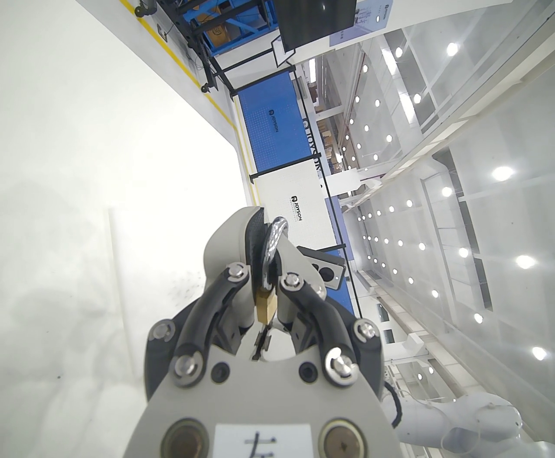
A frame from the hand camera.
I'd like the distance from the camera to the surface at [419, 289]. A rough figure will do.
Approximately 18 feet

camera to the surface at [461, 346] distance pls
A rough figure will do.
Approximately 14 feet

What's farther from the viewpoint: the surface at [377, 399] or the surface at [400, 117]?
The surface at [400, 117]

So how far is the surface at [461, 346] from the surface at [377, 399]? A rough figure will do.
Approximately 22 feet

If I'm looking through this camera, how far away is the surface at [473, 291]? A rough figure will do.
Approximately 13 feet

